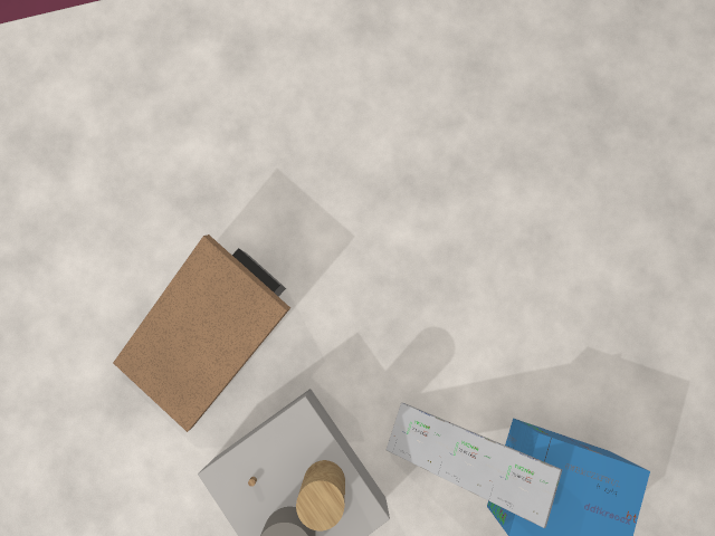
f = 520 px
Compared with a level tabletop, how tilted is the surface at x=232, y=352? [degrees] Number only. 22
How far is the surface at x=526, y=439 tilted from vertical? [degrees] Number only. 0
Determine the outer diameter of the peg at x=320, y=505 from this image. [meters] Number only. 0.04
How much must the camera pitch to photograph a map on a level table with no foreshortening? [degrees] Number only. 6
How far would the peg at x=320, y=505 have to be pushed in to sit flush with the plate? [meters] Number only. 0.06
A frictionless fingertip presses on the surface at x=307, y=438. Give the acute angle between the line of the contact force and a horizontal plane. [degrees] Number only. 90
